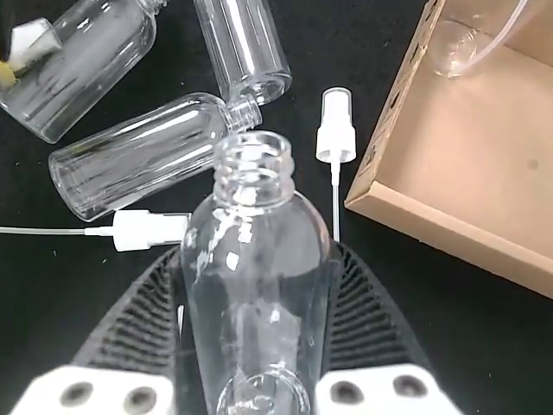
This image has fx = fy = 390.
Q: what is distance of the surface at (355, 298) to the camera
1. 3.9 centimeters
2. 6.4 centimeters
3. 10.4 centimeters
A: 3
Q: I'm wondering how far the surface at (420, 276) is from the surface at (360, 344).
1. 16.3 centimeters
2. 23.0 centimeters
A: 1
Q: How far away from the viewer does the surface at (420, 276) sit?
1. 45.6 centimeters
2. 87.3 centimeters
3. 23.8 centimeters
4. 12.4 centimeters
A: 3
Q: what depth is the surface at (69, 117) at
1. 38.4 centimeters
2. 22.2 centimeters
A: 2
